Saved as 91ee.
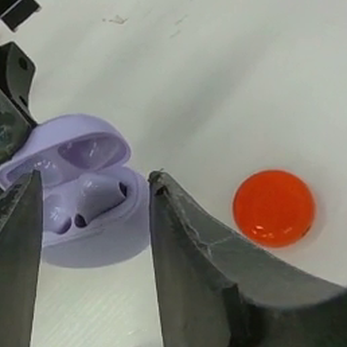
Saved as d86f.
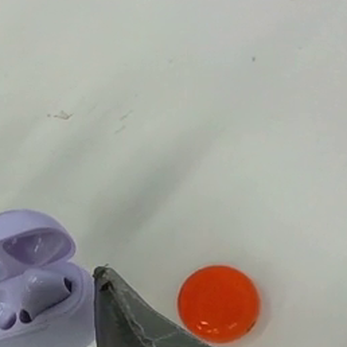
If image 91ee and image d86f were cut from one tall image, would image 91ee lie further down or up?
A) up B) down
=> B) down
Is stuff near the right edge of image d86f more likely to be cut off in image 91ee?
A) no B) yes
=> B) yes
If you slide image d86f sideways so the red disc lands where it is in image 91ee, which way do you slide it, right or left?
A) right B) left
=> A) right
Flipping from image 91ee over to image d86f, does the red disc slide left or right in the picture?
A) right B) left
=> B) left
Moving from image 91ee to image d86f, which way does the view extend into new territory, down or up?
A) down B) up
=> B) up
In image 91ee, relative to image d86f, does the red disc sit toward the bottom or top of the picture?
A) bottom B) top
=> B) top
